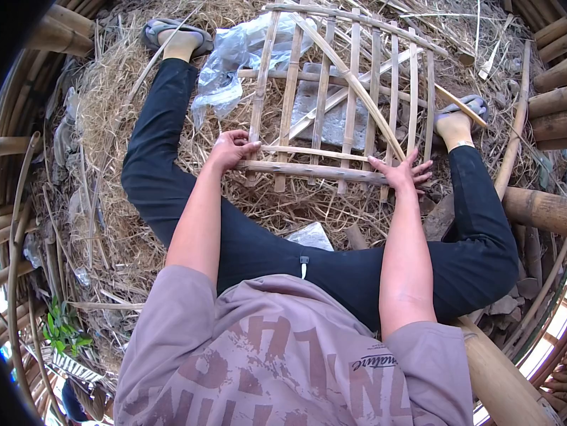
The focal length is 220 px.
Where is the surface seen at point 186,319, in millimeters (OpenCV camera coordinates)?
(-117, 123, 216)

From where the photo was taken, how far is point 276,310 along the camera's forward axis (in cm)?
27.0

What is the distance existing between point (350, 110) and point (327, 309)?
0.426 metres

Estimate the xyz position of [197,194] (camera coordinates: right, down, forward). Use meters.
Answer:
(-0.156, -0.034, 0.371)

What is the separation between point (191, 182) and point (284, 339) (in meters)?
0.344

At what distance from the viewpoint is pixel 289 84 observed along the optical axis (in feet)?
1.453

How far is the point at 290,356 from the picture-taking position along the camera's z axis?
198 millimetres

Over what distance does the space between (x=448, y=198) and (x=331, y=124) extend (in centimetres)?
38.6

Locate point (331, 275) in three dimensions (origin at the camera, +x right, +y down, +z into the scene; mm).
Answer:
(86, 114, 378)

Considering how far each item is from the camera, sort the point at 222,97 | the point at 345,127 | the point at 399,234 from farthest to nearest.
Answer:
the point at 222,97 → the point at 345,127 → the point at 399,234

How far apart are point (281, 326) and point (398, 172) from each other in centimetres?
40.2

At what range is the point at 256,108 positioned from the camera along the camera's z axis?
46.5 cm

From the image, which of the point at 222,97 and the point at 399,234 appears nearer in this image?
the point at 399,234

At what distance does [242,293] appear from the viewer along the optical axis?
33.2cm

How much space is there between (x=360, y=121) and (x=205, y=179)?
37.9 cm

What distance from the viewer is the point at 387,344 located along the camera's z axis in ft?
0.736

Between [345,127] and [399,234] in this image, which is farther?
[345,127]

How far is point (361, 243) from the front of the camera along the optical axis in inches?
20.96

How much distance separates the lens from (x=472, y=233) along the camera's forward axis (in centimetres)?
31.6

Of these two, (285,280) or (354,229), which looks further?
(354,229)

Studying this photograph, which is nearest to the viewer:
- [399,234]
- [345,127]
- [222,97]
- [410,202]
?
[399,234]

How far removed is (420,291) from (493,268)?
0.563ft

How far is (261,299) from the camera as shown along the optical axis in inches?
11.67
